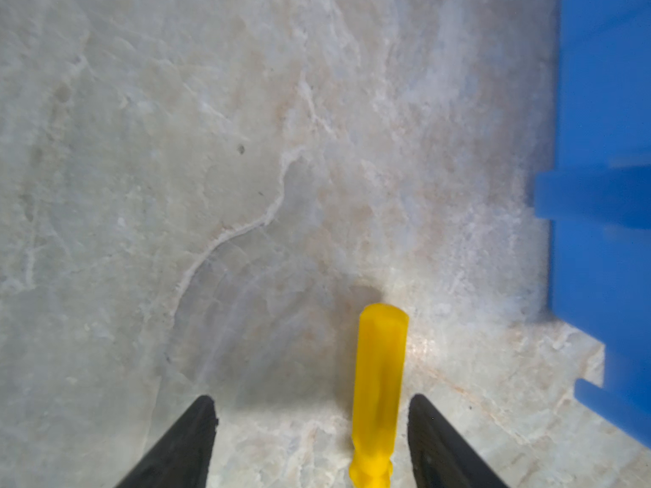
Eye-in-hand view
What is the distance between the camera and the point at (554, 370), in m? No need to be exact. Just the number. 0.13
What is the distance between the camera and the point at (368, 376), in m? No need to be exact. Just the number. 0.10
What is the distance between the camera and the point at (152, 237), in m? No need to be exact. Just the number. 0.09
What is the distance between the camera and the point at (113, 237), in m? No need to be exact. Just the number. 0.09
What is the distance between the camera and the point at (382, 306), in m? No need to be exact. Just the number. 0.10
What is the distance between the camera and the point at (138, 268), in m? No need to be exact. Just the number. 0.09
